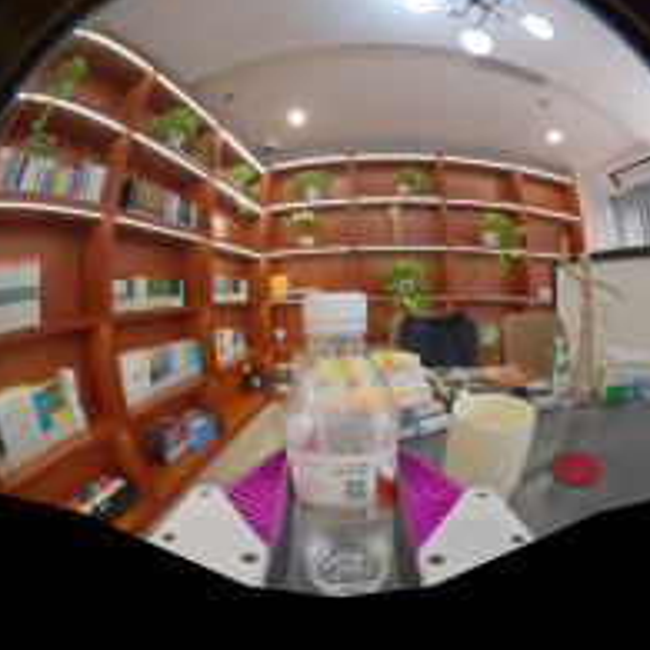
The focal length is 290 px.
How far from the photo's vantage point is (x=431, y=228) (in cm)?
235.7

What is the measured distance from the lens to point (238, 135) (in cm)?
202.4

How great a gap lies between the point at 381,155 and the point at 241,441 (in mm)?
2578

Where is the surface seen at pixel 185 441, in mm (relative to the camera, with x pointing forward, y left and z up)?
(1537, 870, -704)

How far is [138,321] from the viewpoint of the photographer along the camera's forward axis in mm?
1397

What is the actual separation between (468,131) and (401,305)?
66.05 inches

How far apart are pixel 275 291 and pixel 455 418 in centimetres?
247.9

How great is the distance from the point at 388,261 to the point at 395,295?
0.368 metres

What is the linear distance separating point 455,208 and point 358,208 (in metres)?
0.884

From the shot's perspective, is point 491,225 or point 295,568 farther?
point 491,225

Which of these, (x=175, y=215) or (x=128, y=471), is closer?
(x=128, y=471)

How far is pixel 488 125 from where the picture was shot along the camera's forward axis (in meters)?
1.663

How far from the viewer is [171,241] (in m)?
1.618

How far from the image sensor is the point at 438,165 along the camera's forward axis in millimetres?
2148

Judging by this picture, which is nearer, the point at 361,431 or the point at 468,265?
the point at 361,431

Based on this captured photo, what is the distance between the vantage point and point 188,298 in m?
1.730

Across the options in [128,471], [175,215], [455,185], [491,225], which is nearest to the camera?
[128,471]

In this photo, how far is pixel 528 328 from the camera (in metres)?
1.012

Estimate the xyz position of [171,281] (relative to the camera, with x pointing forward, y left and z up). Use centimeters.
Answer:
(155.4, 91.6, 26.1)

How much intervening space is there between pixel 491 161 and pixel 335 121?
1.451 meters

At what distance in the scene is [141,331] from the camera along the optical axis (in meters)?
1.425

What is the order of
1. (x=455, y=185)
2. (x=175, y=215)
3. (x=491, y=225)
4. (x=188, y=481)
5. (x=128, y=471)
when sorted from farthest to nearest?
(x=455, y=185) → (x=491, y=225) → (x=175, y=215) → (x=188, y=481) → (x=128, y=471)

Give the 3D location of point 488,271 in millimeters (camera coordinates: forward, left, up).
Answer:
(2306, -1463, 493)
